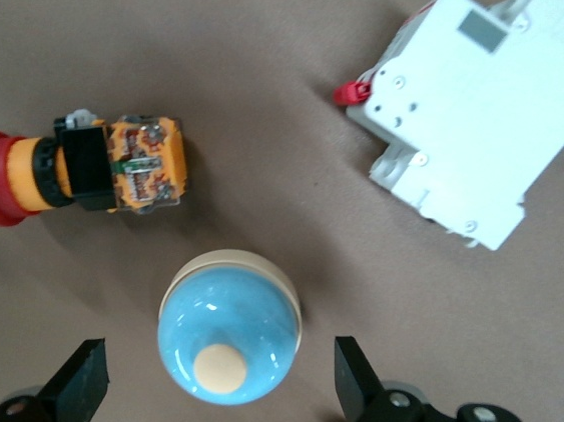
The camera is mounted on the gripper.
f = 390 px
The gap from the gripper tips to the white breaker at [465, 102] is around 129 millimetres.
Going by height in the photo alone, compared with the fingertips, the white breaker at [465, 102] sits higher.
